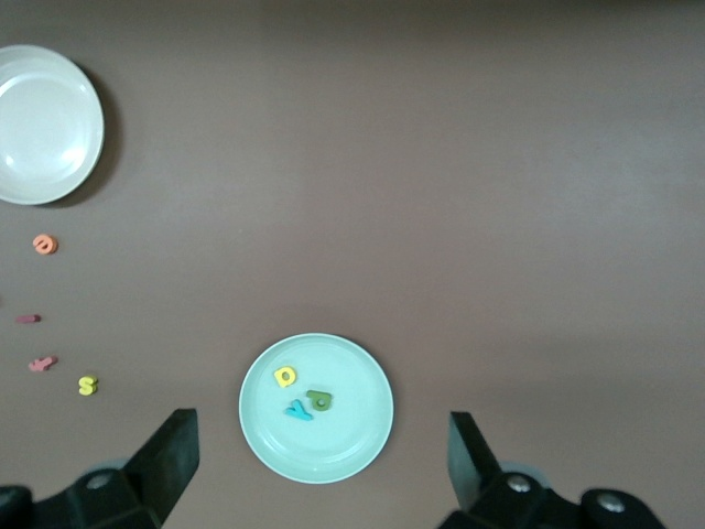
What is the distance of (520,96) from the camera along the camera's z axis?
0.536 metres

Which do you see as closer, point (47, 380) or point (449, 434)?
point (449, 434)

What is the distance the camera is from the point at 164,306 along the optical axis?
57.1 centimetres

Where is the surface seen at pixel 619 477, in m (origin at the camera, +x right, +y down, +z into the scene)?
(0.346, 0.277, 0.552)

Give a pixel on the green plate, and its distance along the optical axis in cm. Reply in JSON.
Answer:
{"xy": [343, 442], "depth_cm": 56.3}

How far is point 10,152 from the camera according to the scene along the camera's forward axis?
561 mm

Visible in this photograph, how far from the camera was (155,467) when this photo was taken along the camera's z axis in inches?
4.60

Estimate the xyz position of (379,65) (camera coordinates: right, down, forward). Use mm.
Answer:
(31, -256, 542)

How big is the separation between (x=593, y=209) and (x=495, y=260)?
0.139m

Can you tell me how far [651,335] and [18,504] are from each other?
0.639 m

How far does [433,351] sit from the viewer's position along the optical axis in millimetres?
557

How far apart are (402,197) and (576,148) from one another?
22.8 cm

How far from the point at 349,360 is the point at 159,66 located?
459 mm

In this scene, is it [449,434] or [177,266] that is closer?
[449,434]

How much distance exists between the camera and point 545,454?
55.6 cm

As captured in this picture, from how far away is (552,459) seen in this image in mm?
556

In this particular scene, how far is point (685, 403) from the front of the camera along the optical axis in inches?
21.41
